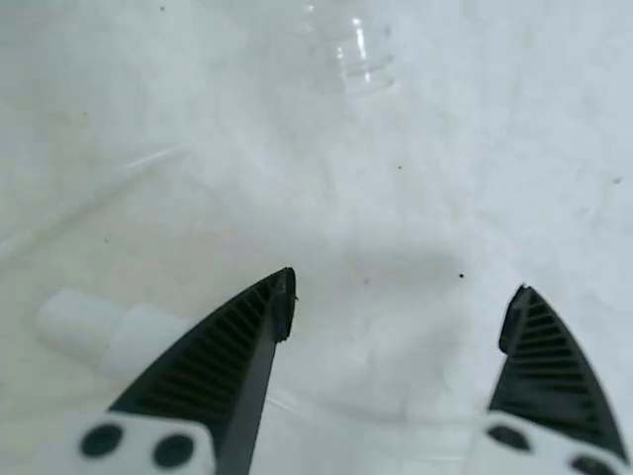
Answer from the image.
> What is the true 3D distance from the spot at pixel (327, 34) to the spot at pixel (527, 423)? A rough figure will do. Reply in plain English.
About 12 cm, straight-line.
> What is the true 3D distance from the spot at pixel (384, 142) to the spot at pixel (425, 217)? A rough figure will do. Reply in plain English.
About 3 cm, straight-line.
> What is the true 3D distance from the spot at pixel (364, 264) to the spot at pixel (165, 277)? A rough figure will do. Reply in plain English.
About 6 cm, straight-line.
> how far away is the spot at pixel (327, 34) from the camera in this shot
A rough figure will do. Reply in plain English.
Estimated at 14 cm.
> Which is the far one, the spot at pixel (527, 423) or the spot at pixel (165, 277)? Reply in plain English.
I'd go with the spot at pixel (165, 277).
> Depth estimate for the spot at pixel (364, 264), please. A rough figure will do. Reply in plain English.
Its depth is about 14 cm.
> the depth at the spot at pixel (384, 142)? A rough figure will do. Reply in plain English.
14 cm or so.
> depth of the spot at pixel (425, 217)
A rough figure will do. Reply in plain English.
Close to 14 cm.
